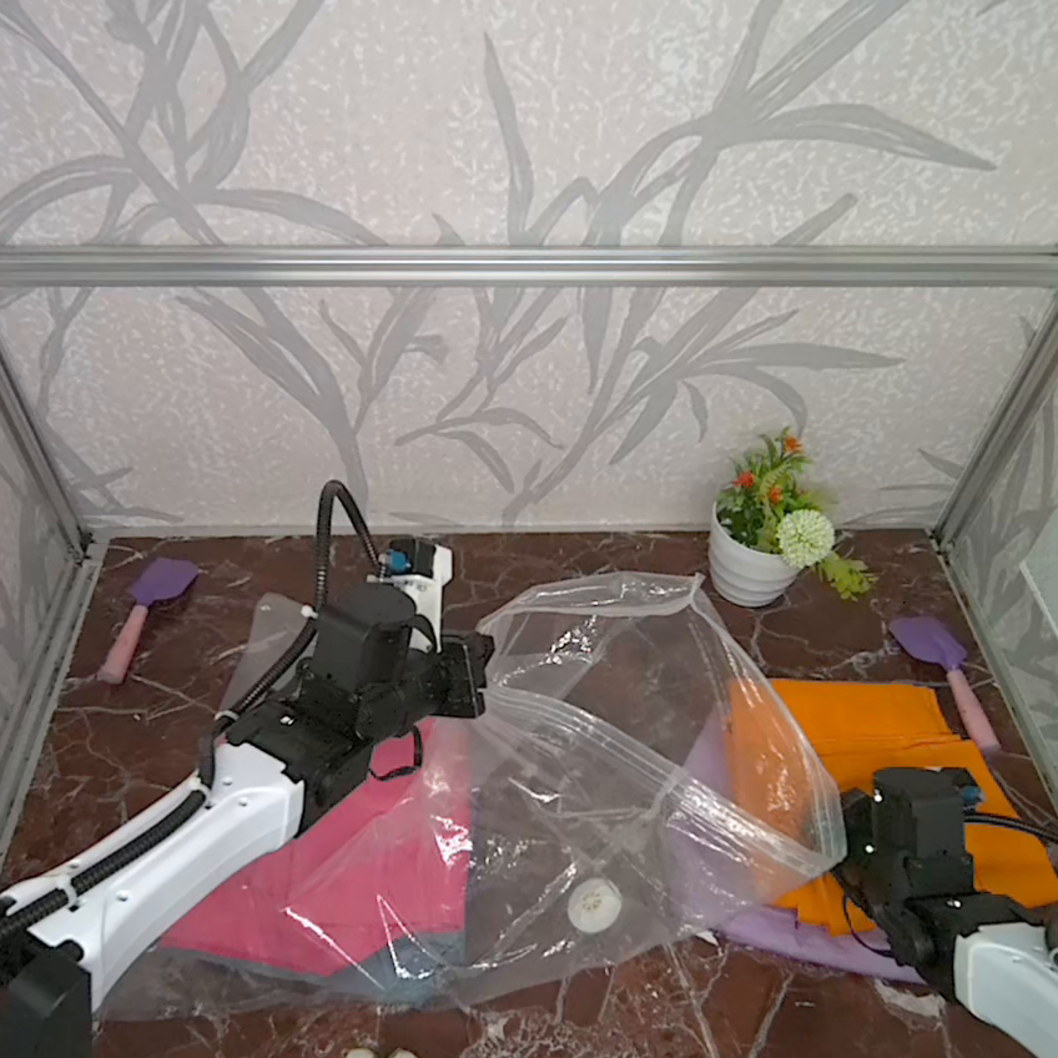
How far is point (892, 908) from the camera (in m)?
0.684
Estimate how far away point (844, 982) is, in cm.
85.9
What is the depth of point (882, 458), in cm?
119.4
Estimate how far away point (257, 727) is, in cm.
60.9
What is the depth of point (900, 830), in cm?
70.6
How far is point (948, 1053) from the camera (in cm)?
82.2
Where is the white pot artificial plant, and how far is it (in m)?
(767, 527), 1.041 m
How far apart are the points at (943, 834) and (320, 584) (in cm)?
49.8
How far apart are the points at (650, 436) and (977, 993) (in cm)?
74.7
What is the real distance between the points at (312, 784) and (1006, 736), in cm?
83.1
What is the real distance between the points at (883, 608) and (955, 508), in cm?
19.8
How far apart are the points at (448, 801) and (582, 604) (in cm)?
23.1
